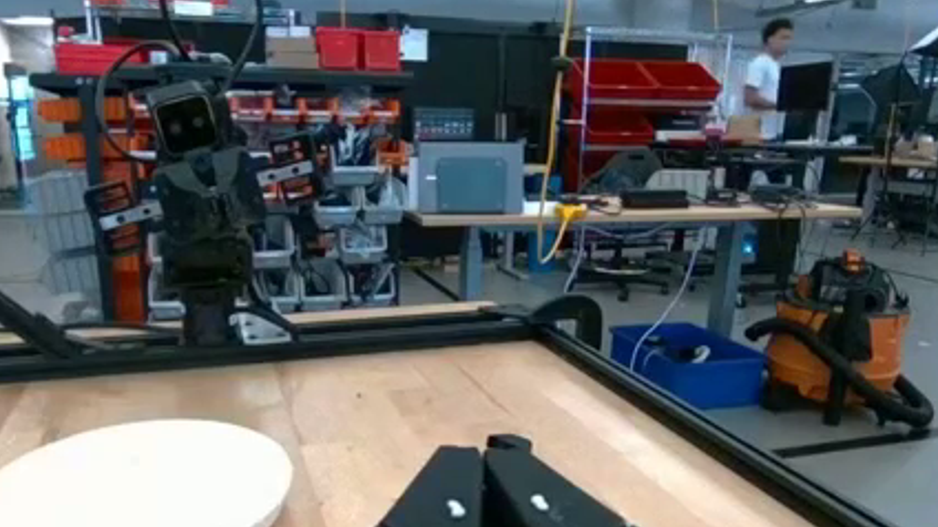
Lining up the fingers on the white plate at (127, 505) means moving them 7.7 inches left and 8.2 inches down.
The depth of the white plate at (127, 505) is 18.2 inches.
